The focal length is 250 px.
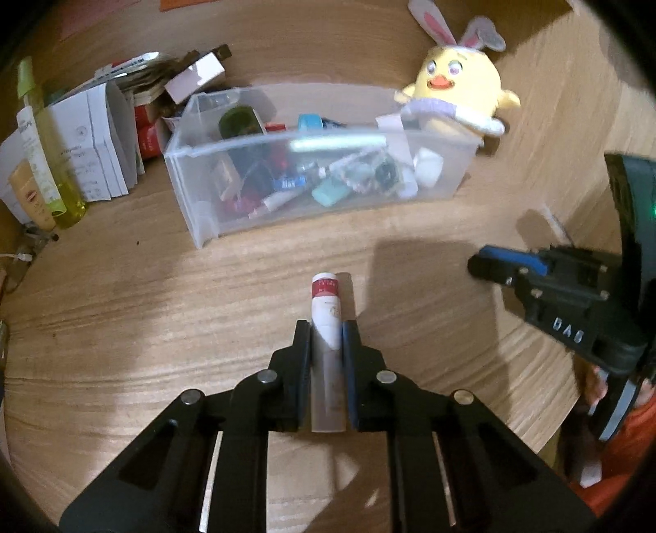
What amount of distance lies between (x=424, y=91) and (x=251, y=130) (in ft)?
0.952

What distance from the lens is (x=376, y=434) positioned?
0.105m

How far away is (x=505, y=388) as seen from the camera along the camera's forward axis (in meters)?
0.120

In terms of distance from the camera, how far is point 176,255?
0.164 metres

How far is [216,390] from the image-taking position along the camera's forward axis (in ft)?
0.368

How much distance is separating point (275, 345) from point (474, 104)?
38.4cm

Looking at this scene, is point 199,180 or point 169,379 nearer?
point 169,379

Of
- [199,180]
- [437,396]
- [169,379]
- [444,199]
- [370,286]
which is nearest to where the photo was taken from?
[437,396]

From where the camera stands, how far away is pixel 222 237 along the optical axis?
179 millimetres

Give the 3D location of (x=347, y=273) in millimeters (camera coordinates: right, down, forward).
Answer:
(13, 5, 168)

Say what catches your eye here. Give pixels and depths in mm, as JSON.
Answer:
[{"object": "dark red cap", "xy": [325, 288], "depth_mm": 135}]

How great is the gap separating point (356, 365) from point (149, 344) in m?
0.125

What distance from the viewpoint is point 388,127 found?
0.889 feet

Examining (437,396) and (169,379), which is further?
(169,379)

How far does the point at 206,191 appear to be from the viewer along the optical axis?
0.141 metres

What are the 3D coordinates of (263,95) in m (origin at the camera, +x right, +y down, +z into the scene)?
(-0.072, -0.189, 0.227)

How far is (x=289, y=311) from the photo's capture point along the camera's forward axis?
0.147 m

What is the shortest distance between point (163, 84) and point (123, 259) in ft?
0.730
